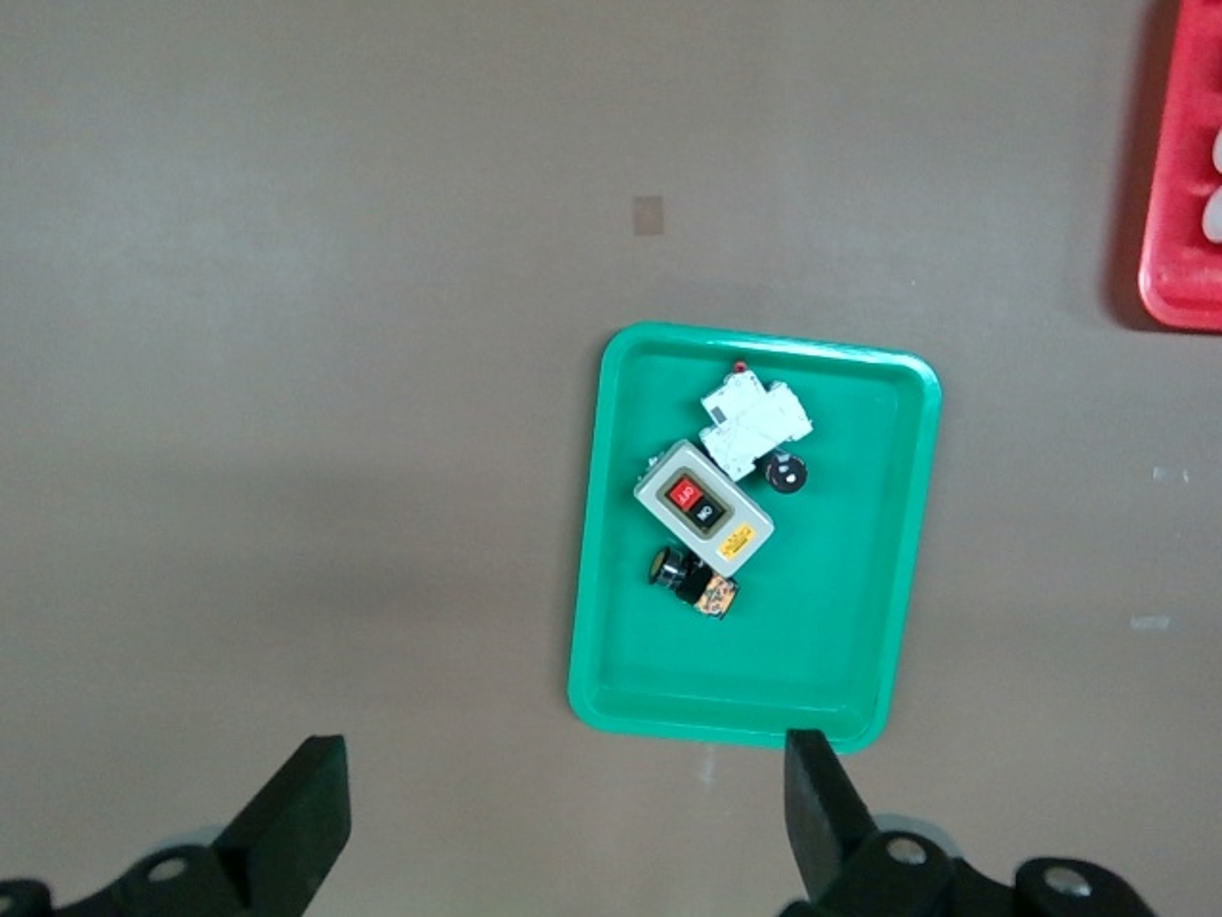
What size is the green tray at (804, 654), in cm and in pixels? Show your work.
Actual size ≈ 32.8 cm
Opposite edges: (731, 740), (776, 338)
Size in the image = √((776 − 731)² + (740 − 338)²) = 405 px
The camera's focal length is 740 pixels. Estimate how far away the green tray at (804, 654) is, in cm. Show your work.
Distance from the camera = focal length × actual size / size in the image = 740 × 32.8 / 405 = 59.9 cm
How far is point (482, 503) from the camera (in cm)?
60.5
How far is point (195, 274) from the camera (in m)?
0.578
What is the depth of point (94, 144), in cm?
56.3
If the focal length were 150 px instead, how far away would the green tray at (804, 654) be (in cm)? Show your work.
Distance from the camera = focal length × actual size / size in the image = 150 × 32.8 / 405 = 12.1 cm
